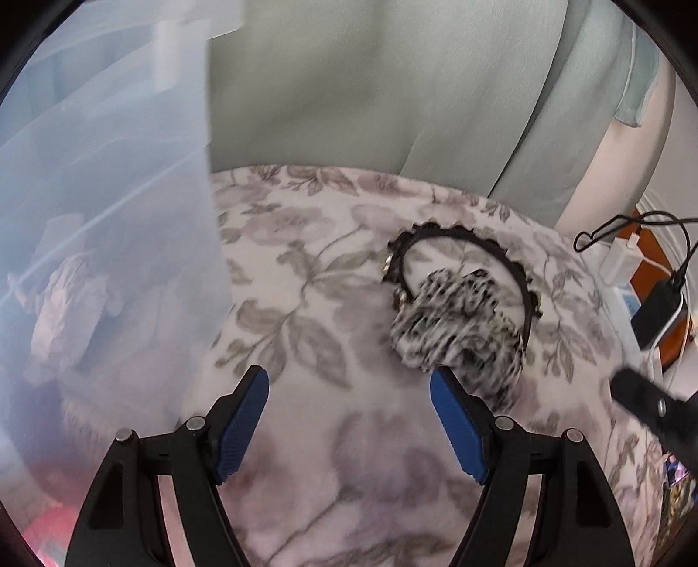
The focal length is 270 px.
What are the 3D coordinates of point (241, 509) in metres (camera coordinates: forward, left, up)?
(0.090, 0.050, -0.098)

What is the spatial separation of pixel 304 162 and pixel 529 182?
26.1 cm

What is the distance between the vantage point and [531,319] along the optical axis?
17.1cm

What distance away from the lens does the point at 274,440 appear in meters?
0.115

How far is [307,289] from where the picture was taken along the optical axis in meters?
0.176

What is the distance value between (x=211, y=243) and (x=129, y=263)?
0.179ft

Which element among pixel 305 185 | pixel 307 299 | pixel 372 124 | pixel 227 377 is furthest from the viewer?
pixel 305 185

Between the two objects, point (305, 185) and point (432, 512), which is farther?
point (305, 185)

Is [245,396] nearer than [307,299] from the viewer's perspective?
Yes

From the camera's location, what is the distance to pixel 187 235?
96 mm

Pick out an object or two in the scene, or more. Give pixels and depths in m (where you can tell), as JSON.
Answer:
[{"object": "black toothed headband", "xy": [458, 233], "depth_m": 0.224}, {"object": "leopard-print scrunchie", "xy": [454, 332], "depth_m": 0.123}, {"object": "clear plastic container", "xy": [109, 218]}, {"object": "pale green curtain", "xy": [393, 87], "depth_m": 0.196}, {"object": "blanket", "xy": [306, 271], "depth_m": 0.187}]

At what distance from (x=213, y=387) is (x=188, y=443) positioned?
0.228 ft

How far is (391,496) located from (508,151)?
0.304 meters

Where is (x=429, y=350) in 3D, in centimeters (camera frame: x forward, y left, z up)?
(12.6, -4.0, -2.5)

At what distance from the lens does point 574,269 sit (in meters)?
0.232

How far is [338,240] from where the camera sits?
0.689 feet

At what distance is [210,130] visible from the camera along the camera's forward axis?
230 mm

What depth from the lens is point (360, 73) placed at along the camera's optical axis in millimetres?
185
